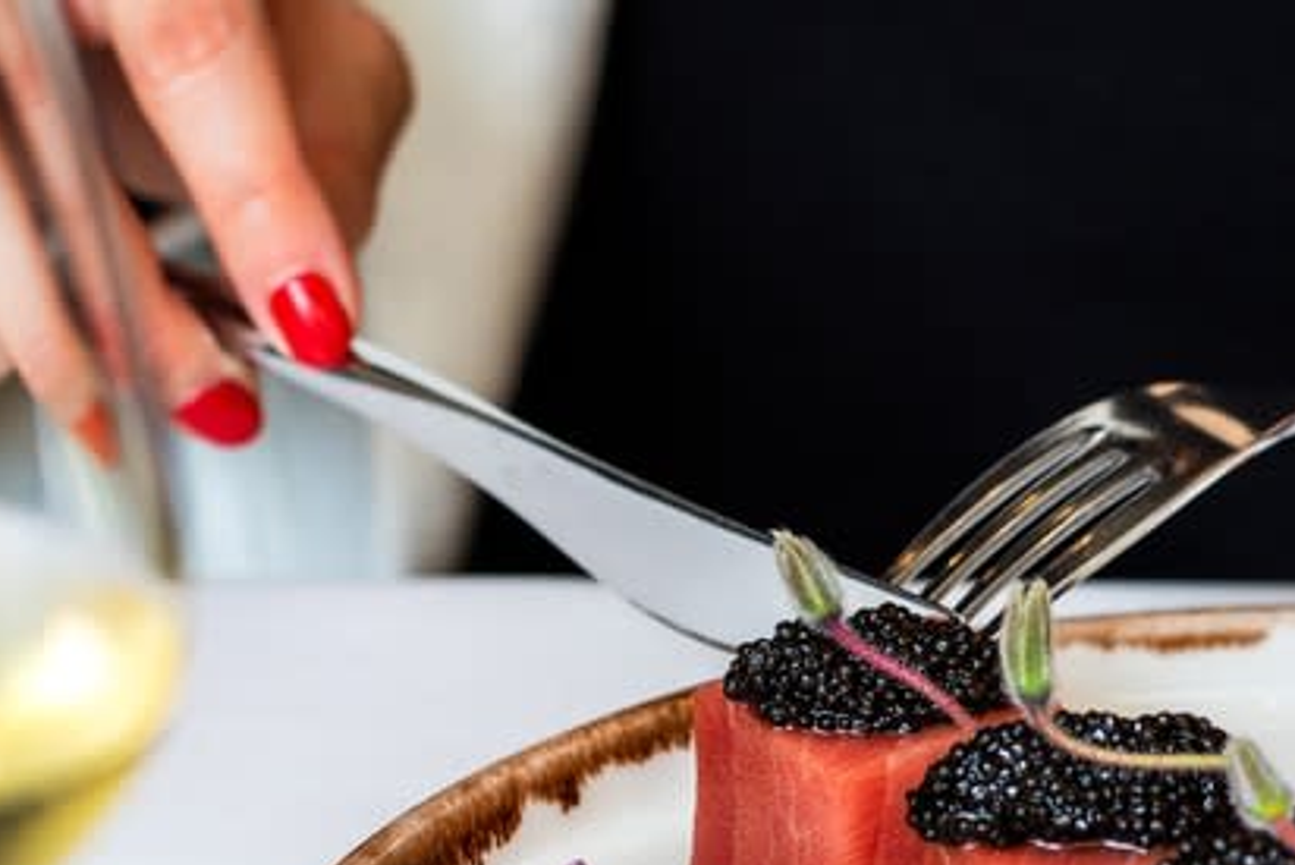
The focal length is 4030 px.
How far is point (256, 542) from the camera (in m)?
0.739
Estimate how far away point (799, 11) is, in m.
0.753
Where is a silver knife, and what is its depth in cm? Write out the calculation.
Pixel: (561, 492)
Edge pixels: (171, 278), (944, 611)
Apparent size = sqrt((944 - 171)^2 + (611 - 278)^2) = 842 px
True size: about 11.0 cm
Distance = focal length * true size / apparent size = 4030 * 11.0 / 842 = 52.6 cm
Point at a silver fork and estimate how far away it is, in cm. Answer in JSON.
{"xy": [1183, 460], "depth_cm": 54.7}
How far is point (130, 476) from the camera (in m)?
0.319
